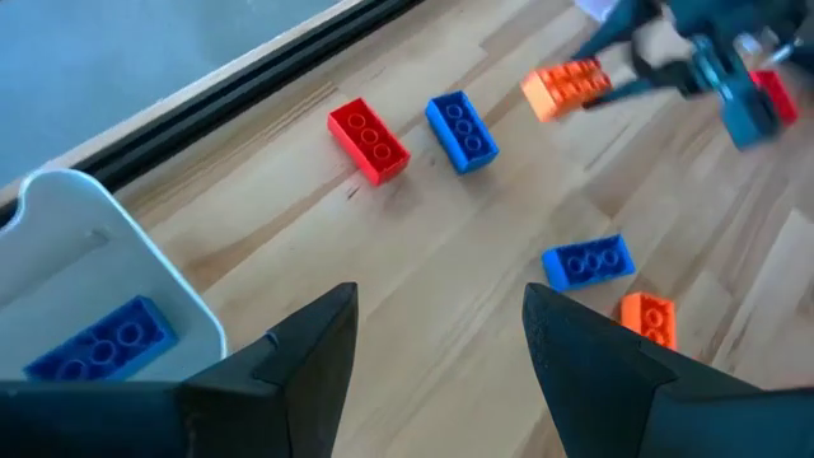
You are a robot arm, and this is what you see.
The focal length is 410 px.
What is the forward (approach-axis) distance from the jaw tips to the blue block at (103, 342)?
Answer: 9.9cm.
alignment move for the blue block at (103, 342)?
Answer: Left: 18.4cm, down: 8.2cm.
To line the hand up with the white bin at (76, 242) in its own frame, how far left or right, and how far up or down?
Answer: Left: 21.7cm, down: 3.6cm.
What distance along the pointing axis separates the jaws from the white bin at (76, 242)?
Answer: 13.8cm.
